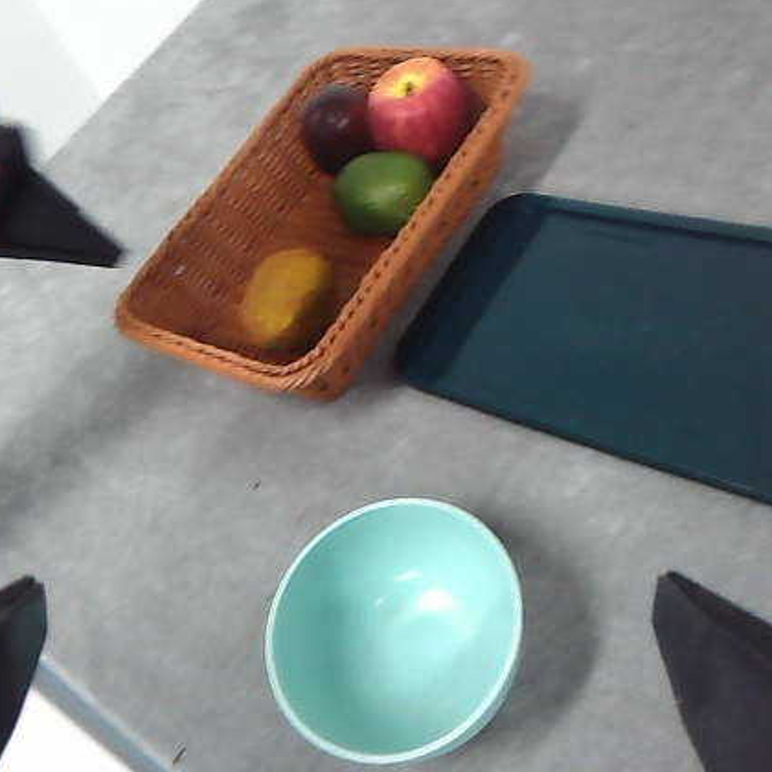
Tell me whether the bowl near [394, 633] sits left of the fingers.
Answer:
No.
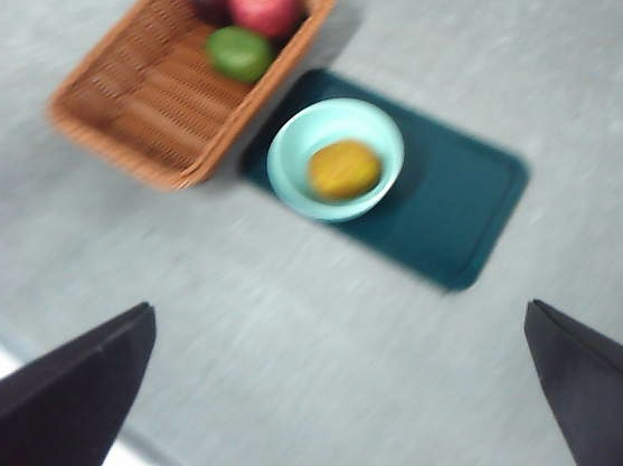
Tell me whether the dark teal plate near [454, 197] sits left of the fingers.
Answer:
No.
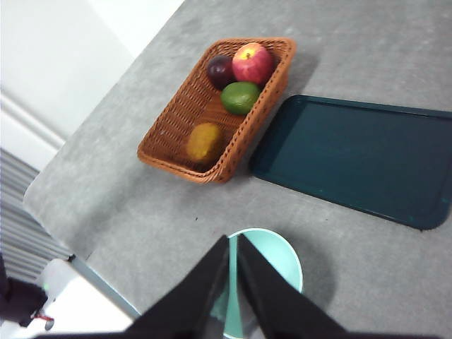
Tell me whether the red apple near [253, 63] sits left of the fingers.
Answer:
No.
